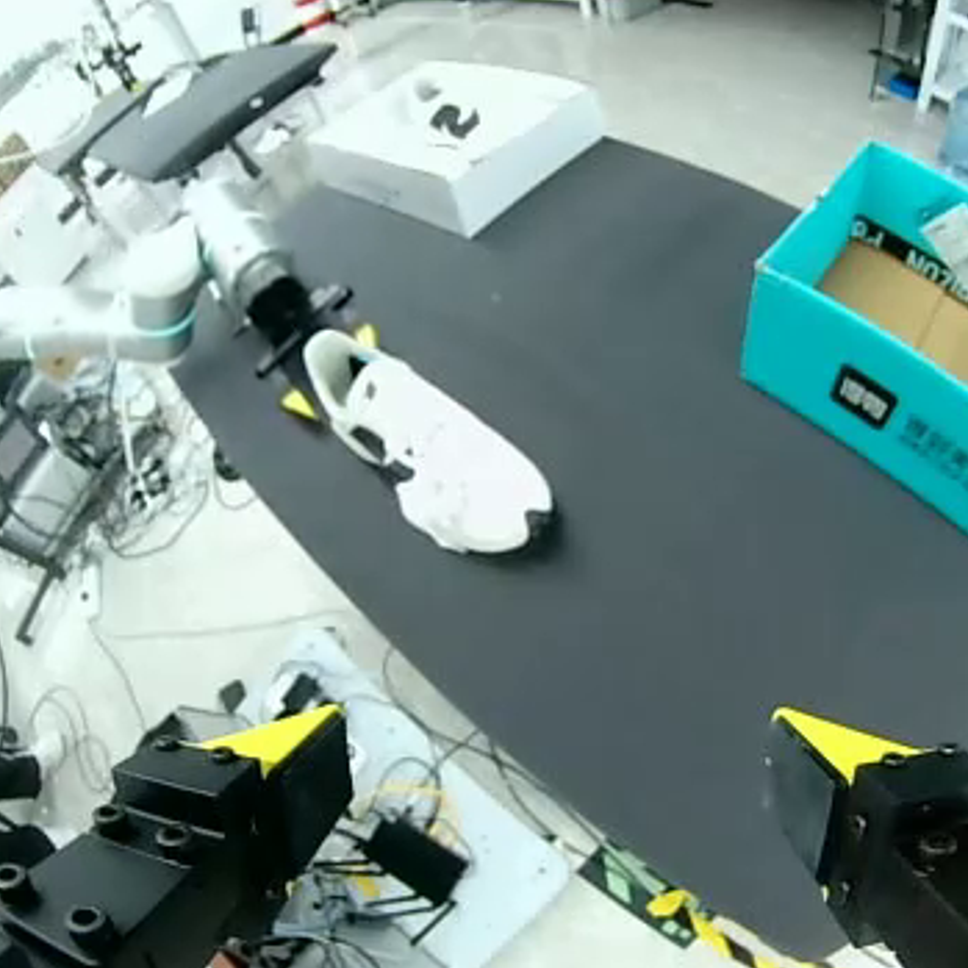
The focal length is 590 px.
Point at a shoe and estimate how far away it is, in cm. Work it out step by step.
Location: (475, 495)
Endpoints: (392, 480), (454, 401)
Span in the image = √((454 − 392)² + (480 − 401)²) = 100 px
True span ≈ 8.9 cm
Distance = focal length × true span ÷ span in the image = 590 × 8.9 ÷ 100 = 52.5 cm
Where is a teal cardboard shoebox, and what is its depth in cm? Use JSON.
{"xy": [925, 328], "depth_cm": 55.1}
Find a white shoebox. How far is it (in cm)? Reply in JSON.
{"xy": [456, 137], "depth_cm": 77.8}
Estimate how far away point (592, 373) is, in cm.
59.2
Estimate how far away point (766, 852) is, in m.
0.397
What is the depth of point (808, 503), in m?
0.505
